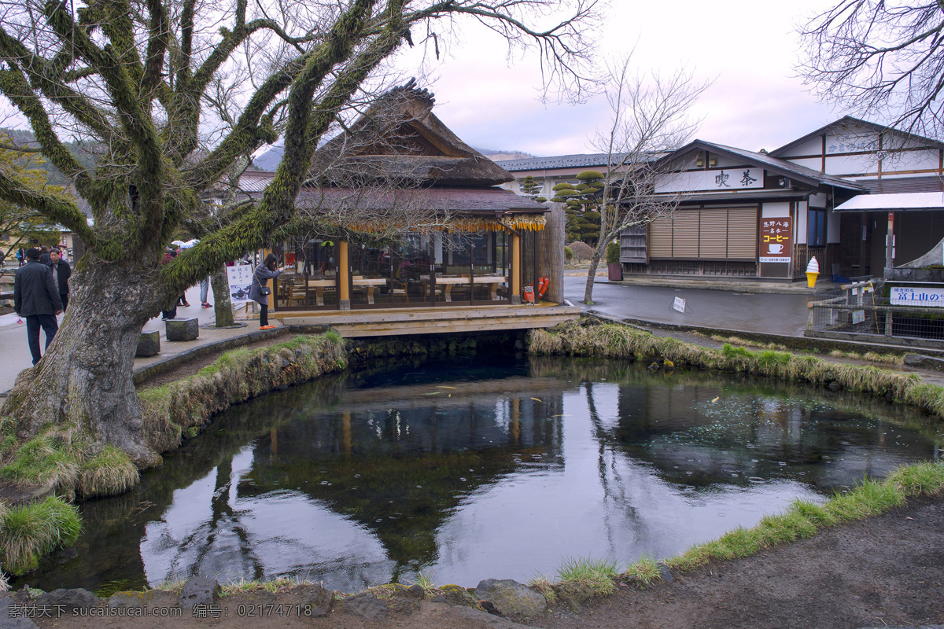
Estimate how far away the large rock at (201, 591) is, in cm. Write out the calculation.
Edge pixels: (178, 595), (218, 595)
True size ≈ 25.9 cm
Apparent size = 218 - 178 = 40 px
Focal length ≈ 630 px
Distance = focal length × true size / apparent size = 630 × 25.9 / 40 = 407.9 cm
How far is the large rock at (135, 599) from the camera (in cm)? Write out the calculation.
Edge pixels: (108, 598), (171, 596)
True size ≈ 40.5 cm
Apparent size = √((171 - 108)² + (598 - 596)²) = 63 px
Distance = focal length × true size / apparent size = 630 × 40.5 / 63 = 405.0 cm
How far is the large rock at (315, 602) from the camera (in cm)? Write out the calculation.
Edge pixels: (296, 601), (333, 601)
True size ≈ 23.1 cm
Apparent size = 333 - 296 = 37 px
Distance = focal length × true size / apparent size = 630 × 23.1 / 37 = 393.3 cm
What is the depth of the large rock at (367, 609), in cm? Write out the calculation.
Edge pixels: (344, 600), (387, 613)
True size ≈ 28.1 cm
Apparent size = √((387 - 344)² + (613 - 600)²) = 45 px
Distance = focal length × true size / apparent size = 630 × 28.1 / 45 = 393.4 cm
